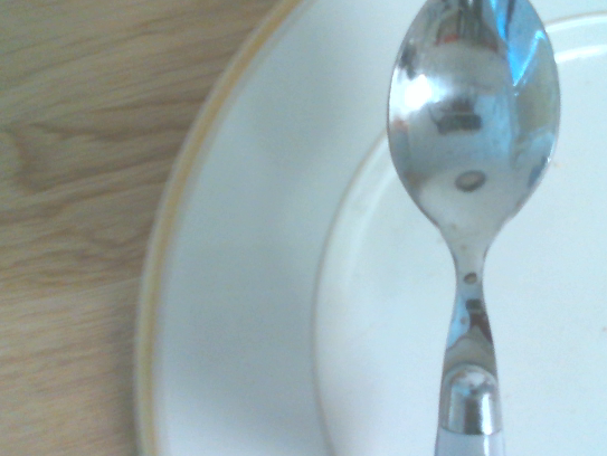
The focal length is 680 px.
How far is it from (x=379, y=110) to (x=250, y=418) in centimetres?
9.4

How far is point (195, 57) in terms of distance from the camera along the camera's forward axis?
0.200m

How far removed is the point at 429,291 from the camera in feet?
0.656

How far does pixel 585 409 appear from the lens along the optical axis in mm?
204

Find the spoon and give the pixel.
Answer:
(475, 113)

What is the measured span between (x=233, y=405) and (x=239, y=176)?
0.207 ft

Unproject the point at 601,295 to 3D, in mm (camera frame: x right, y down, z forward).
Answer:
(90, 20, 205)

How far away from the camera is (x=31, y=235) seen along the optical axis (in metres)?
0.199

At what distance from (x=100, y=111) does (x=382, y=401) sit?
11.8 cm

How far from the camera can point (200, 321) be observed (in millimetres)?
188

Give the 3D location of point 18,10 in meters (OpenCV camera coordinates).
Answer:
(-0.083, -0.063, 0.201)

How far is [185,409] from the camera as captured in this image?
18.7cm

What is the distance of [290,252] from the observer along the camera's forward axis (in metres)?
0.192

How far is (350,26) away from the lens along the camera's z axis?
192 mm

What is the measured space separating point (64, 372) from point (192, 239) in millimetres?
54
